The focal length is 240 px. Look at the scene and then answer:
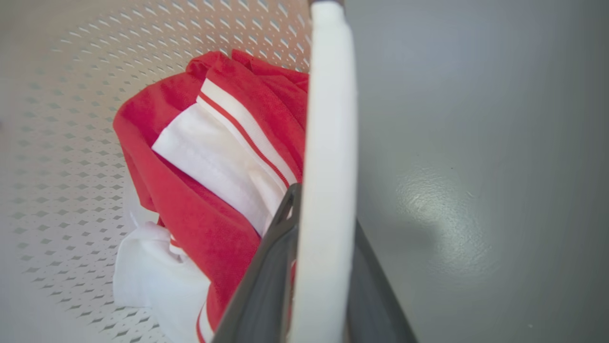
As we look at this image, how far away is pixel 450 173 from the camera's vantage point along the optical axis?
20.5 centimetres

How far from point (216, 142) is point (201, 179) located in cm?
2.6

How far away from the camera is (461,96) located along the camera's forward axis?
214 mm

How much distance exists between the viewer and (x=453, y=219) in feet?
0.648

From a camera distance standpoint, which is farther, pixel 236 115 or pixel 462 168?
pixel 462 168

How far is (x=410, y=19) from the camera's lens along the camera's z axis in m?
0.238

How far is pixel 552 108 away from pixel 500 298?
0.165 metres

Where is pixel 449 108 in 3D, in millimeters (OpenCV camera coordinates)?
(136, -59, 215)

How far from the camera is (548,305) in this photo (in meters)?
0.166

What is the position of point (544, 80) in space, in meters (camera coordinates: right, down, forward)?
(0.211, -0.080, 0.194)

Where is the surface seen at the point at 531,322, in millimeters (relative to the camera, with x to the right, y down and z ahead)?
(175, 117, 168)

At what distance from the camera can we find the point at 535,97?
0.637 feet

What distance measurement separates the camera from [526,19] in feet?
0.676

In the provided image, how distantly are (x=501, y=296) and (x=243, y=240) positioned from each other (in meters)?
0.206

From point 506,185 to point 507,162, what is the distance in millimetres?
20

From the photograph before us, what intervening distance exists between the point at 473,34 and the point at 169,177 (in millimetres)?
298

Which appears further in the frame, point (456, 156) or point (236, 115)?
point (456, 156)

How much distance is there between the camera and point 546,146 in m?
0.185

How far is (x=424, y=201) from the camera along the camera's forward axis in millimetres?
203

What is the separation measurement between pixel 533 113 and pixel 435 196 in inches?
4.36
